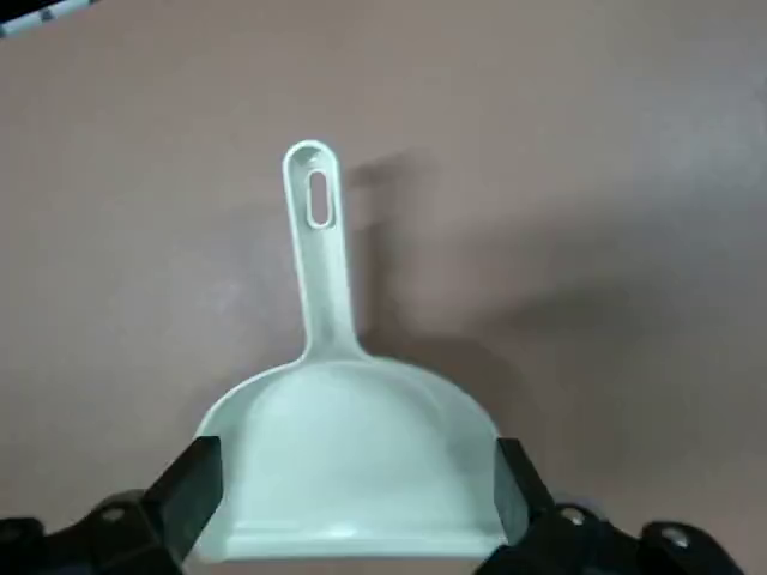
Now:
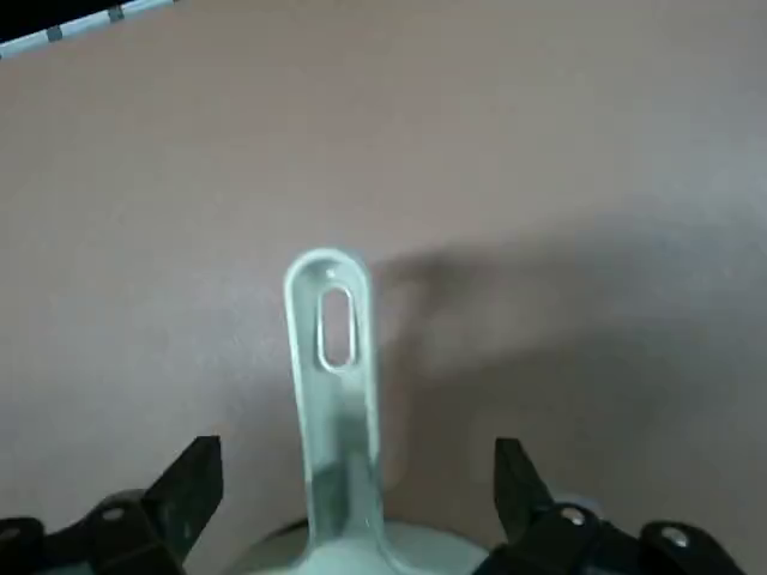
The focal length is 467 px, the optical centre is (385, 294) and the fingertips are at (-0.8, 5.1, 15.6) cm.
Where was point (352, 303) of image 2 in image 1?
[328, 181]
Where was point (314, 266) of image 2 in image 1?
[303, 153]
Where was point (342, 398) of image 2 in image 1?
[322, 249]
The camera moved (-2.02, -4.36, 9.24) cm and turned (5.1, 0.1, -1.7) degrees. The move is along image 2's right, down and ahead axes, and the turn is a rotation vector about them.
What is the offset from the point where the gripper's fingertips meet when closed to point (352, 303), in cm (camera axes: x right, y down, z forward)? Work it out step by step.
Same point in image 1: (328, 181)
Lens distortion: small
Without the rotation = (328, 181) rotated by (-5.1, -0.1, 1.7) degrees = (331, 223)
Parallax in y = 223 - 303 = -80 px
Pixels from centre = 223 - 294 = -71 px
Depth = (focal length * move down - pixels from centre * move ahead) / parallax = (467 * (-4.36) - (-71) * 9.24) / (-80) = (-2036.12 - (-656.04)) / (-80) = -1380.08 / (-80) = 17.3 cm
Right of the camera = (x - centre x) * depth / focal length = (352 - 385) * 17.3 / 467 = -1.2 cm
Down from the camera = (y - centre y) * depth / focal length = (303 - 294) * 17.3 / 467 = 0.3 cm
From the fingertips = (right, down, depth) - fingertips = (-1.2, 0.3, 17.3) - (-0.8, 5.1, 15.6) = (-0.4, -4.8, 1.7) cm
Is that point where the fingertips would close? no
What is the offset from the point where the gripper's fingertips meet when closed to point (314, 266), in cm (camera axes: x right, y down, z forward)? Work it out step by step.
Same point in image 1: (303, 153)
Lens distortion: small
Without the rotation = (303, 153) rotated by (-5.1, -0.1, 1.7) degrees = (308, 195)
Parallax in y = 195 - 266 = -71 px
Pixels from centre = 195 - 294 = -99 px
Depth = (focal length * move down - pixels from centre * move ahead) / parallax = (467 * (-4.36) - (-99) * 9.24) / (-71) = (-2036.12 - (-914.76)) / (-71) = -1121.36 / (-71) = 15.8 cm
Right of the camera = (x - centre x) * depth / focal length = (314 - 385) * 15.8 / 467 = -2.4 cm
Down from the camera = (y - centre y) * depth / focal length = (266 - 294) * 15.8 / 467 = -0.9 cm
From the fingertips = (right, down, depth) - fingertips = (-2.4, -0.9, 15.8) - (-0.8, 5.1, 15.6) = (-1.6, -6.0, 0.2) cm
Is that point where the fingertips would close? no
